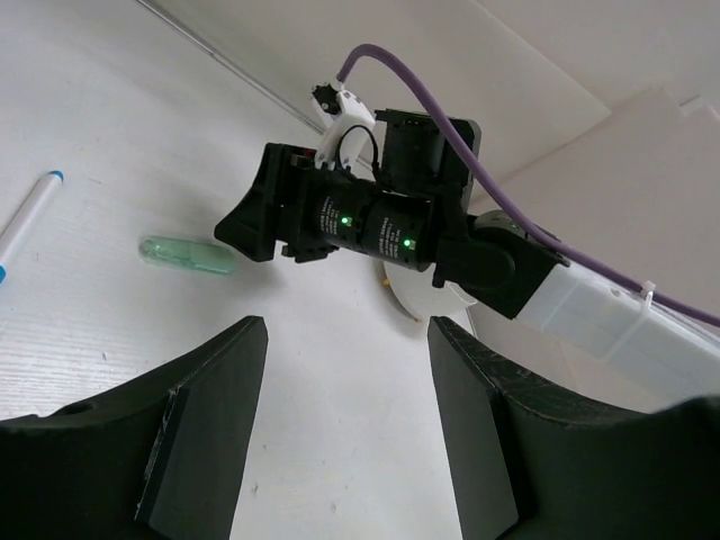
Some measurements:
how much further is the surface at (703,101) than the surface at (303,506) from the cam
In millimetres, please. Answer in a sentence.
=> I'd say 415 mm.
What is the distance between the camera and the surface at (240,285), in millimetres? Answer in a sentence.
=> It's roughly 430 mm from the lens.
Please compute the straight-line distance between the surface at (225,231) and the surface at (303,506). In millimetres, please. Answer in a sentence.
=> I get 252 mm.
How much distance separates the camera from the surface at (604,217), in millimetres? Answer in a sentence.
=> I'd say 827 mm.
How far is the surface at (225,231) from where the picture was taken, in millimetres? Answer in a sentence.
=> The depth is 404 mm.
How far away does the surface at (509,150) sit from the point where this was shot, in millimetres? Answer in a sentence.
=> I'd estimate 899 mm.
